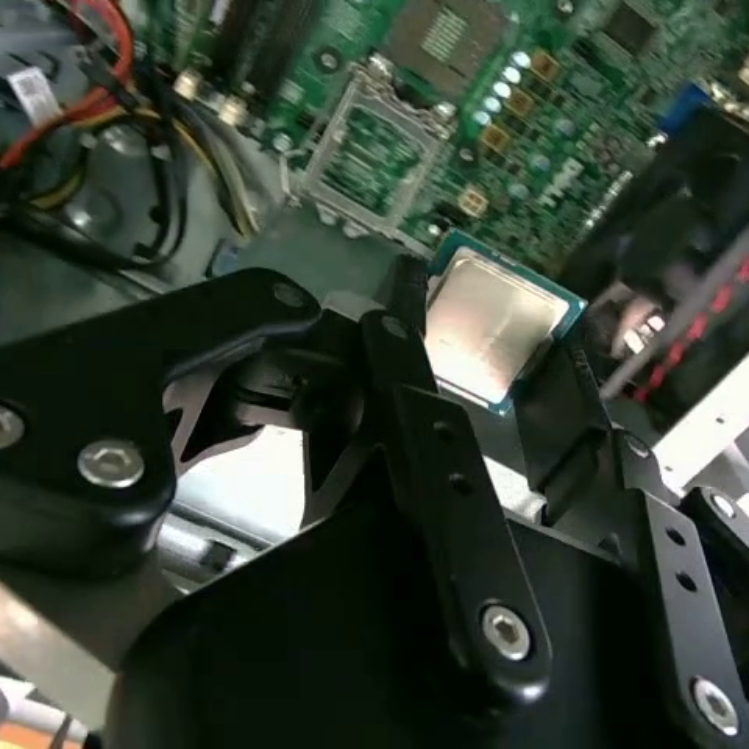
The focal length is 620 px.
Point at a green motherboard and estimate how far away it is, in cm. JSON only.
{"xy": [425, 117], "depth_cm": 28.8}
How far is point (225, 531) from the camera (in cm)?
22.7
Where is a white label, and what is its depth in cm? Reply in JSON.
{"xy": [28, 85], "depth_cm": 24.9}
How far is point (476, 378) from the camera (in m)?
0.155
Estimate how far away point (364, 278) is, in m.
0.266
